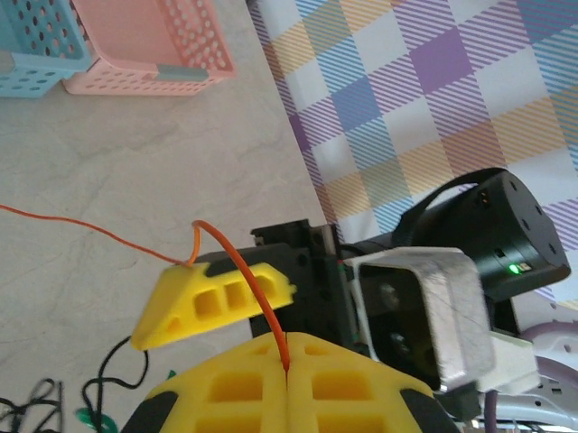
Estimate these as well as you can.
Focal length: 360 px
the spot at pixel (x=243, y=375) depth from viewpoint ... 7.1 centimetres
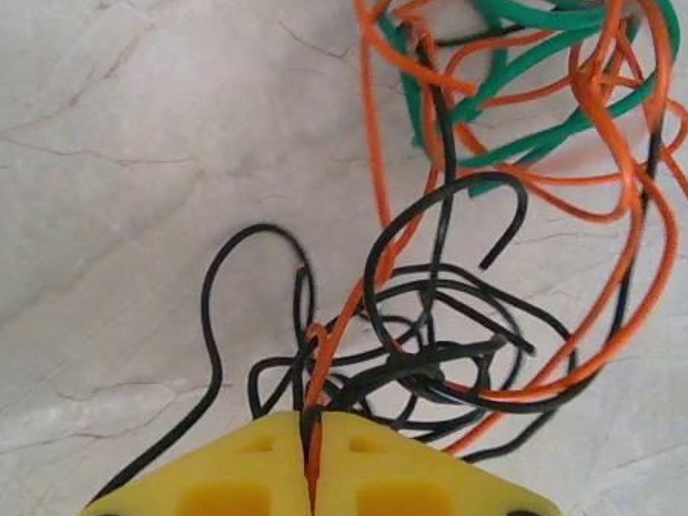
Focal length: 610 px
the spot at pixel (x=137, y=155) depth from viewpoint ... 11.4 centimetres
